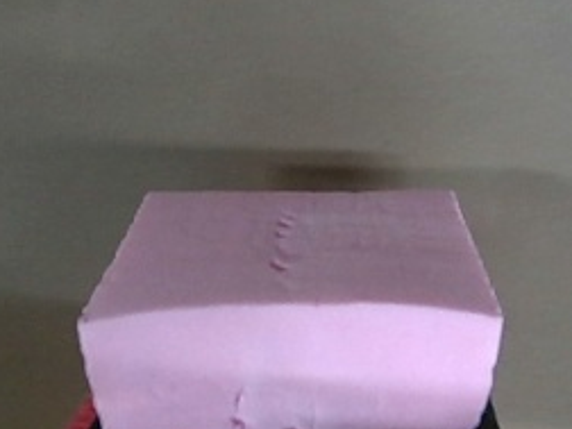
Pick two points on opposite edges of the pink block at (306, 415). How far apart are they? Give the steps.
True size ≈ 5.7 cm
Edges: (101, 418), (480, 414)
Apparent size = √((480 − 101)² + (418 − 414)²) = 379 px
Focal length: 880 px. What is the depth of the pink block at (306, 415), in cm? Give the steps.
Distance = focal length × true size / apparent size = 880 × 5.7 / 379 = 13.2 cm
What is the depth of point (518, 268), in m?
0.222
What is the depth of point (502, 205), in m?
0.219
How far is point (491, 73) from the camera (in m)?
0.212
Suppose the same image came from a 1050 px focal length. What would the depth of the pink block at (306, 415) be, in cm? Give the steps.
Distance = focal length × true size / apparent size = 1050 × 5.7 / 379 = 15.8 cm
